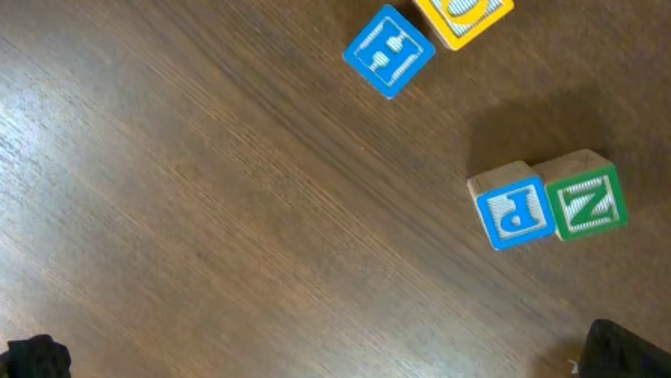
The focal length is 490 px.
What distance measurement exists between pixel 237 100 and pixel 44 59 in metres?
0.115

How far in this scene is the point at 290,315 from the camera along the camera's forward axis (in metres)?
0.299

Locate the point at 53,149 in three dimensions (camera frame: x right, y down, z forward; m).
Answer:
(-0.169, -0.024, 0.284)

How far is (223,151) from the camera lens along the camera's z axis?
0.272 metres

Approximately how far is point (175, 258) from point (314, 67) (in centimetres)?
14.4

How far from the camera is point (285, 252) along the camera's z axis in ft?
0.937

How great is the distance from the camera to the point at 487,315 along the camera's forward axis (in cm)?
28.3

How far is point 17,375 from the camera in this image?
7.5cm

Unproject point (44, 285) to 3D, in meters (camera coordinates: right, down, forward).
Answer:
(-0.194, 0.064, 0.314)

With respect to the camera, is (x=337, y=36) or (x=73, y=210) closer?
(x=337, y=36)

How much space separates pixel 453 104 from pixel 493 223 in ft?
0.206

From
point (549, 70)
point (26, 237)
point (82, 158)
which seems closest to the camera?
point (549, 70)

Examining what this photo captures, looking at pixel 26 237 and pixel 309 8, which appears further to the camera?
pixel 26 237

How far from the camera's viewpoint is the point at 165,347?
31.8 centimetres

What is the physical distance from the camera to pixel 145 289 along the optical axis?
30.6 centimetres

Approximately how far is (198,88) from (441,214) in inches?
5.84

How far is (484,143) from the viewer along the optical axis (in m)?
0.254

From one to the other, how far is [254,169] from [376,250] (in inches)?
3.25

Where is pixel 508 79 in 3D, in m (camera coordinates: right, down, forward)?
(0.084, -0.054, 0.243)

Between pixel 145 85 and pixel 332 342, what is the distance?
18.7 cm

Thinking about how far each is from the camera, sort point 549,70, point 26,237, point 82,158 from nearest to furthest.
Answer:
point 549,70 < point 82,158 < point 26,237

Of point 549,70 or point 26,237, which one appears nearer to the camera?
point 549,70

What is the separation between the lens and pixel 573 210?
22.8 cm
